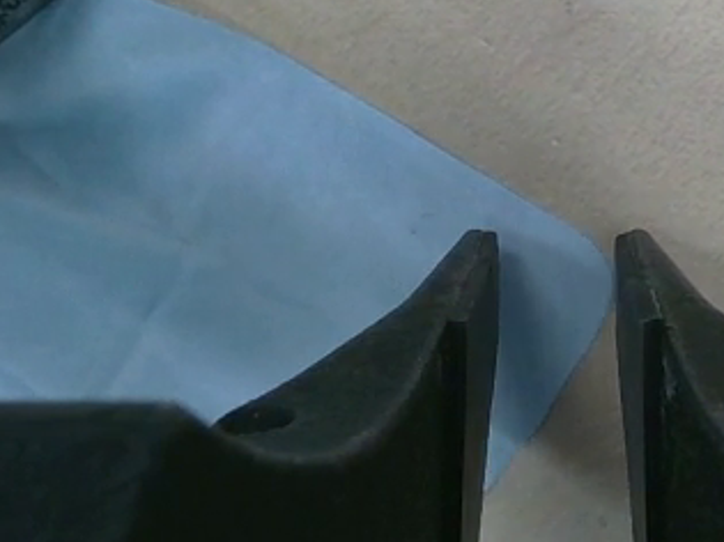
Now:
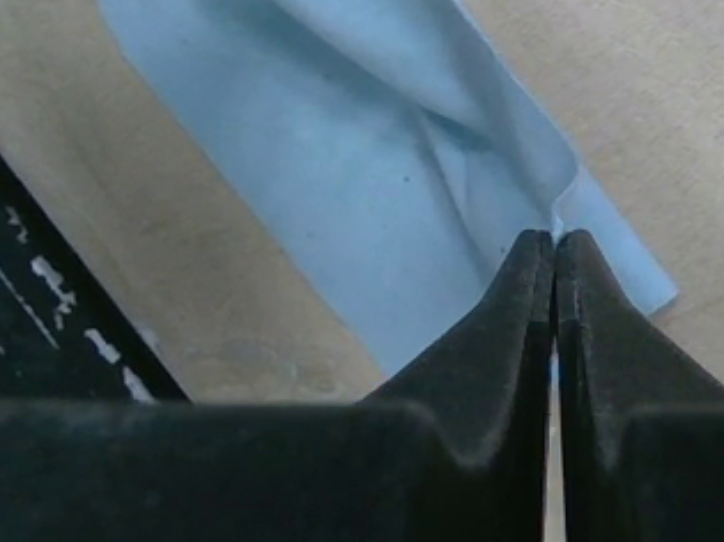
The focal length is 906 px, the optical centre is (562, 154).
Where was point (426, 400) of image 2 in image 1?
on the gripper
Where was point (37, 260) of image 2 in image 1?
out of view
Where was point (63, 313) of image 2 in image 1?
out of view
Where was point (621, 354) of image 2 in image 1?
on the gripper
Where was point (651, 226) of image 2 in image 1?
hidden
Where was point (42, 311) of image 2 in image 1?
out of view
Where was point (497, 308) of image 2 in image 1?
on the gripper
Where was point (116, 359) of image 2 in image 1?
out of view
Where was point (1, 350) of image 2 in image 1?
out of view
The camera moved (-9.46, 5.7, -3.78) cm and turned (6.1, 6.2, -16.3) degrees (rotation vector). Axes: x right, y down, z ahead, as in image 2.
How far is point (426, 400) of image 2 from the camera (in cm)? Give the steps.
Match in image 1: it moves with the camera, so can't triangulate
Depth ≈ 8.0 cm
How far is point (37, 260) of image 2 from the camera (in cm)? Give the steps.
Match in image 1: out of view, so can't triangulate
Depth ≈ 19.9 cm
